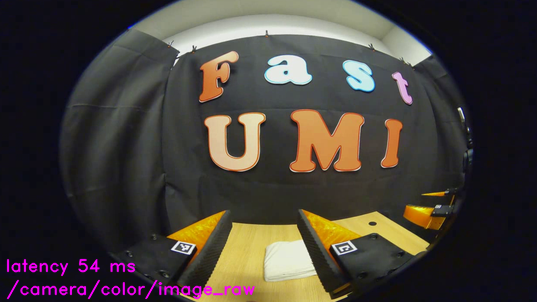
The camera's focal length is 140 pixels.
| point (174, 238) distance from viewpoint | 6.4 centimeters |
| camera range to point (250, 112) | 54.6 centimeters |
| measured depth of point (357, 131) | 50.4 centimeters |
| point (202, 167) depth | 60.1 centimeters |
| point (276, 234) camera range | 51.7 centimeters |
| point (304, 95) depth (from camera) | 53.1 centimeters |
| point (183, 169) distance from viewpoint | 60.5 centimeters |
